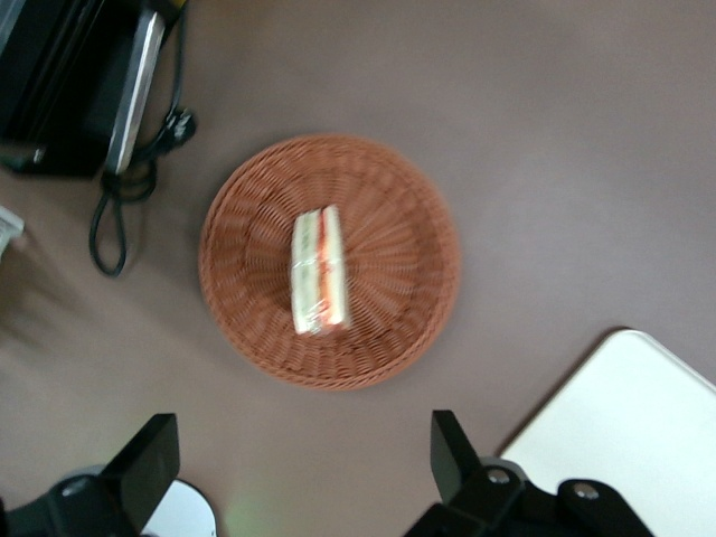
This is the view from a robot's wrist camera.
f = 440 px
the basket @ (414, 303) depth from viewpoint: 53.5 cm.
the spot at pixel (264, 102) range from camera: 51.6 cm.
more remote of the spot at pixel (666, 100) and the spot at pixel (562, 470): The spot at pixel (562, 470).
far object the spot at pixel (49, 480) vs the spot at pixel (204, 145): The spot at pixel (49, 480).
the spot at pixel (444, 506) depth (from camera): 8.9 cm.
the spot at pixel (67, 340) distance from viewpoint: 58.2 cm.
